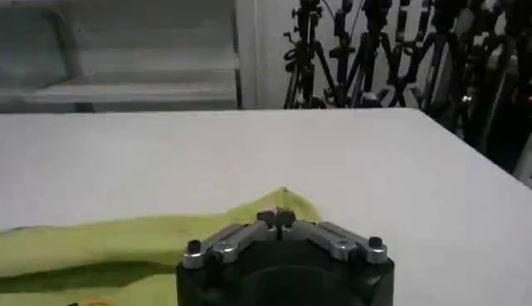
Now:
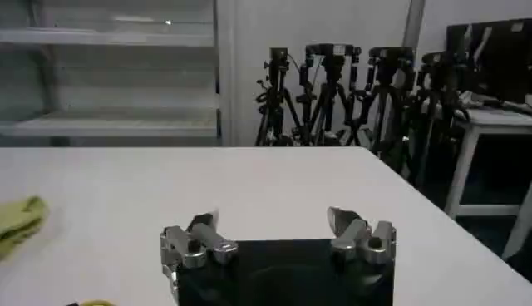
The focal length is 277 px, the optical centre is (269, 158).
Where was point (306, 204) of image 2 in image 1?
[335, 186]
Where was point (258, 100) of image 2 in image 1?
[285, 57]
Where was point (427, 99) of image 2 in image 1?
[498, 48]
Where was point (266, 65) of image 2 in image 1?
[294, 13]
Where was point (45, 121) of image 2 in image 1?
[64, 88]
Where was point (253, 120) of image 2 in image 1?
[279, 79]
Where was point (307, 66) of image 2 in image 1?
[345, 12]
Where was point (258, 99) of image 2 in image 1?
[285, 56]
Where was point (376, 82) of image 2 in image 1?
[431, 29]
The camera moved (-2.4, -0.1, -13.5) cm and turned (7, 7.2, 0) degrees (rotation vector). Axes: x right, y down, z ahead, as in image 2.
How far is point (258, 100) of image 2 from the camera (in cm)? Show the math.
In image 1: (285, 57)
Lens distortion: small
With the camera's turn undone = (285, 57) rotated by (-7, -7.2, 0) degrees = (250, 94)
Shift in x = 250 − 258 = -8 px, too small to triangulate
Estimated depth ≈ 142.1 cm
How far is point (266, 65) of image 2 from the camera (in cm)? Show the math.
In image 1: (294, 13)
Lens distortion: small
With the camera's turn undone = (294, 13) rotated by (-7, -7.2, 0) degrees = (259, 54)
Shift in y = 54 − 65 = -11 px
Pixels from centre = 54 − 158 = -104 px
Depth = (focal length × move down − pixels from centre × move ahead) ÷ shift = (277 × (-0.1) − (-104) × (-13.5)) ÷ (-11) = (-27.7 − 1404) ÷ (-11) = -1431.7 ÷ (-11) = 130.2 cm
